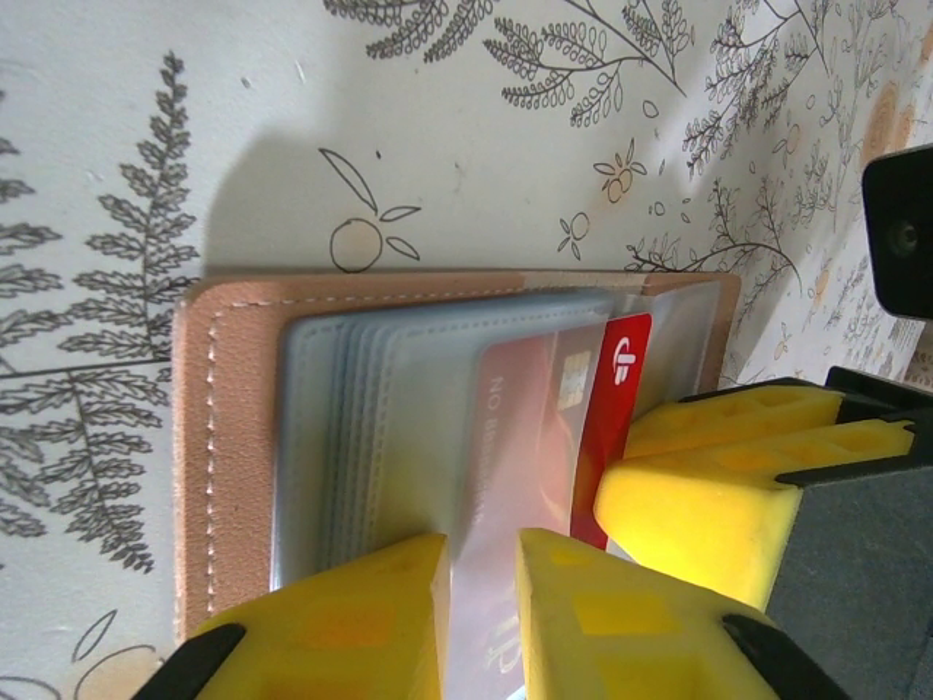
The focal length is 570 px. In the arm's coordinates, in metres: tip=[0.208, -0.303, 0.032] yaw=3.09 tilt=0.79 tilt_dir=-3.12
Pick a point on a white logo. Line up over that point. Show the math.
White logo: at (626, 366)
Going straight down, the gripper lands at: (462, 545)
Gap right in the image ≈ 0.046 m
Gap up in the image ≈ 0.018 m
Image right, in the arm's axes = (cos(yaw), sin(yaw)) = (cos(3.09), sin(3.09)) = (-0.999, 0.052)
Image up, in the arm's axes = (-sin(yaw), cos(yaw)) = (-0.052, -0.999)
Move = gap right × image right + gap up × image up = 0.046 × (-0.999, 0.052) + 0.018 × (-0.052, -0.999) = (-0.047, -0.016) m
Target = tip + move = (0.208, -0.303) + (-0.047, -0.016) = (0.161, -0.319) m
Length of the move = √((-0.047)² + (-0.016)²) = 0.050 m
Already lined up (within 0.02 m)? 0.050 ≥ 0.02, so no
